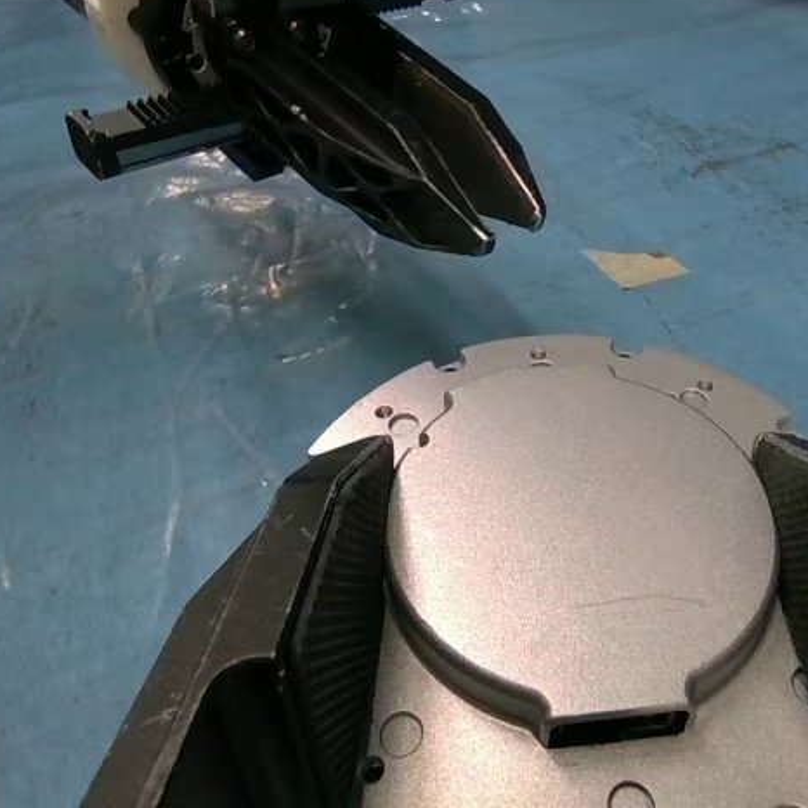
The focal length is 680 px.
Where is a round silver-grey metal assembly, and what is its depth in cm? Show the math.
Location: (583, 547)
Endpoints: (389, 616), (775, 559)
Apparent size = √((775 - 389)² + (616 - 559)²) = 390 px
Actual size ≈ 4.9 cm
Depth = focal length × actual size / apparent size = 680 × 4.9 / 390 = 8.5 cm
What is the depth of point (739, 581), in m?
0.08
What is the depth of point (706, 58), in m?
0.40
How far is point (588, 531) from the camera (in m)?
0.09
